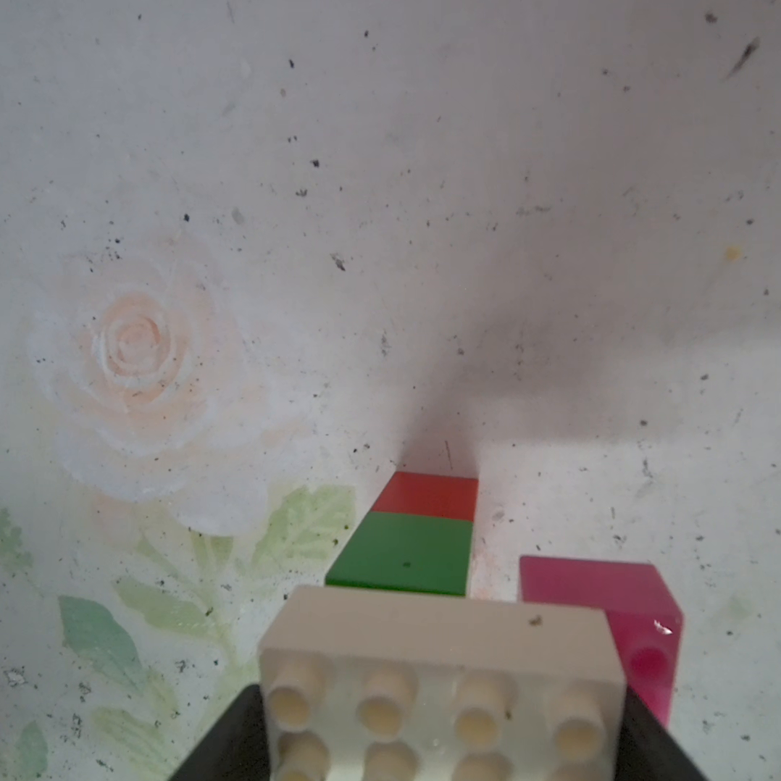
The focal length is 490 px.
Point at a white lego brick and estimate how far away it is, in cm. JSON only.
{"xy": [424, 696], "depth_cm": 8.3}
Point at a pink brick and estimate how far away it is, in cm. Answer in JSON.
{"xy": [636, 612], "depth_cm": 11.5}
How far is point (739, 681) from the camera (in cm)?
18.0
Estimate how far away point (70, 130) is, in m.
0.18
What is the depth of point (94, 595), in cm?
21.7
